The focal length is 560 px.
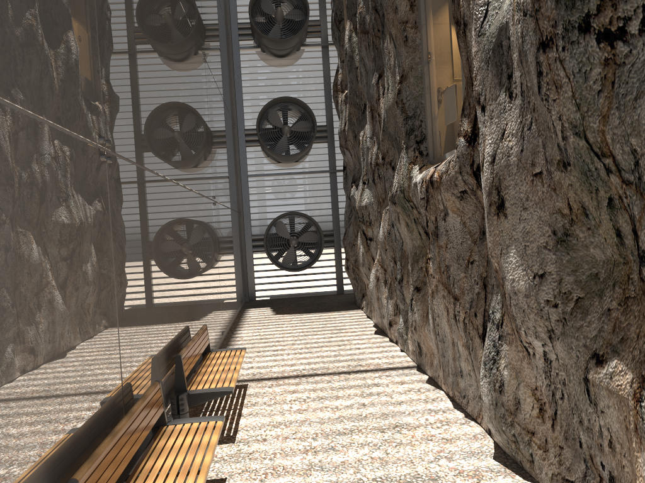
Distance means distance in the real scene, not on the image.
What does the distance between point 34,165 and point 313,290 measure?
13.8 metres

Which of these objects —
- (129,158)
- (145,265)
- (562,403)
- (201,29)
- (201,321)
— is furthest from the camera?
(201,29)

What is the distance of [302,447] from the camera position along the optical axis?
4.88 metres

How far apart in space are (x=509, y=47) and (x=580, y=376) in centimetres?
223

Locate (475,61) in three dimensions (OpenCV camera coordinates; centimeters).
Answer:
(122, -143, 444)

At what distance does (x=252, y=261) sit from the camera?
16.1 meters

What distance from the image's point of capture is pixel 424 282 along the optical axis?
7.06m

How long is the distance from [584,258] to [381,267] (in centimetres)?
625

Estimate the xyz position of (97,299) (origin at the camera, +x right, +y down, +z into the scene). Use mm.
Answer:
(-1393, 358, 3465)

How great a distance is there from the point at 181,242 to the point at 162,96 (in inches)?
64.1

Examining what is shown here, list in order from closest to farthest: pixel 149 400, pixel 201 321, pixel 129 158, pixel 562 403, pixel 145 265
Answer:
pixel 562 403 → pixel 149 400 → pixel 129 158 → pixel 145 265 → pixel 201 321

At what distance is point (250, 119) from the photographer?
1613cm

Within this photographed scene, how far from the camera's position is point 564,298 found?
347 centimetres

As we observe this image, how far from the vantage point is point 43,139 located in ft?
9.20

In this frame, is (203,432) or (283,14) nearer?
(203,432)

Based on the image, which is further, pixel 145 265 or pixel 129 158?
pixel 145 265

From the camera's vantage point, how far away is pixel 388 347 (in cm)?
870

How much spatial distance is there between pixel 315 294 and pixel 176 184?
1036 centimetres

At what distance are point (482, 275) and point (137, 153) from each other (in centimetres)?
316

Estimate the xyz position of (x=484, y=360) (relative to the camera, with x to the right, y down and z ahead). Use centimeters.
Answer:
(131, 96, 452)

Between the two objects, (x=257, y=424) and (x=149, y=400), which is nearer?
(x=149, y=400)

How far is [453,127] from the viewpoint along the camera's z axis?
6661mm

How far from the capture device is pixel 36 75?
2779mm
